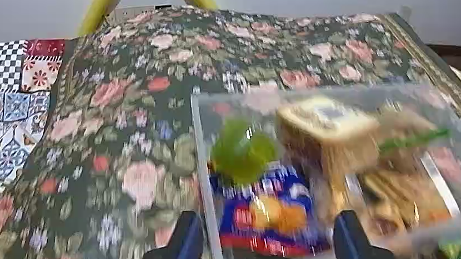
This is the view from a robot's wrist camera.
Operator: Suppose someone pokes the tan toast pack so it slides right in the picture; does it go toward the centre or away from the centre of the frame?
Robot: away from the centre
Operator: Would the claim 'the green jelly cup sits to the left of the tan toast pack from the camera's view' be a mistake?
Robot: no
